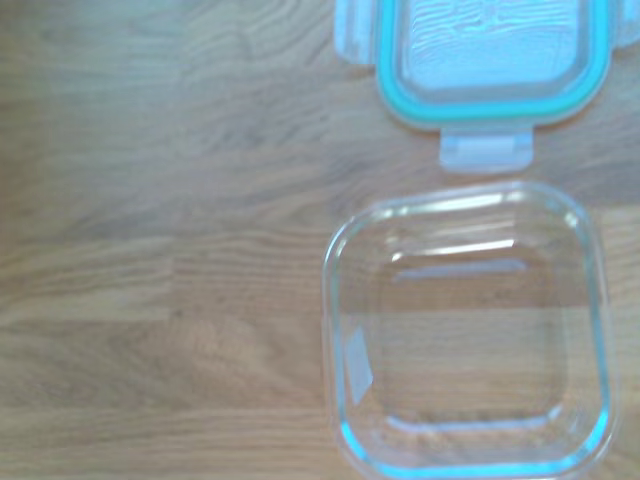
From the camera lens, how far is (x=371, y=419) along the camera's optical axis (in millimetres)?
329

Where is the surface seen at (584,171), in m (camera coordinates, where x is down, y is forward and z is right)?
(-0.039, 0.327, 0.138)

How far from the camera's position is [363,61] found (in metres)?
0.369

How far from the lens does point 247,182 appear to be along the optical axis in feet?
1.222

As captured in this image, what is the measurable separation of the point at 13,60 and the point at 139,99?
0.108 metres

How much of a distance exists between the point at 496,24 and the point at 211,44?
0.590ft

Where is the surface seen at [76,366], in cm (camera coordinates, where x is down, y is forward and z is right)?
(7.6, 37.6, -15.7)

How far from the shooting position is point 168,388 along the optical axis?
360 millimetres

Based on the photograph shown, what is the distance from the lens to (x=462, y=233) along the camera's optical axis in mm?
336

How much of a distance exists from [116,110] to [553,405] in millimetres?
323

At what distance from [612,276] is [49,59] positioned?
0.388 meters

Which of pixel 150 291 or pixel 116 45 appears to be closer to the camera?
pixel 150 291

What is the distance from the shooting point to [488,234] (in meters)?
0.332

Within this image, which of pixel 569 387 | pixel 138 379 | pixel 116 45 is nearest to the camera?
pixel 569 387

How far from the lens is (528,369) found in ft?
1.033

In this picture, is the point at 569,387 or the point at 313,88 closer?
the point at 569,387

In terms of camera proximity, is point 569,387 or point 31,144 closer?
point 569,387

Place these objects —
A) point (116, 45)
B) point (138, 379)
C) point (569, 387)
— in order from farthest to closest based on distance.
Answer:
point (116, 45), point (138, 379), point (569, 387)

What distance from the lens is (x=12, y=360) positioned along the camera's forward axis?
0.387 metres

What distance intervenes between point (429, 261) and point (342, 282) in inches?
2.02

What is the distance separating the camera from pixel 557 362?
1.025 feet

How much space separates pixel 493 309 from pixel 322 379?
10.2 centimetres

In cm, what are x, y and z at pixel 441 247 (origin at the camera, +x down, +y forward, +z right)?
(0.2, 33.7, 6.3)
